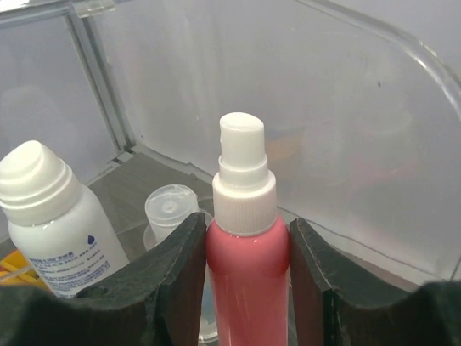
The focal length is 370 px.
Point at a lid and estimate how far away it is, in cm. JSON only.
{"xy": [171, 204], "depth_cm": 19.0}
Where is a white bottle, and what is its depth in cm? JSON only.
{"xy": [63, 236], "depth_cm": 17.2}
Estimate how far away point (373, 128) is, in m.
0.36
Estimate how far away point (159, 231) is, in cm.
19.0
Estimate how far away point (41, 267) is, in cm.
17.9
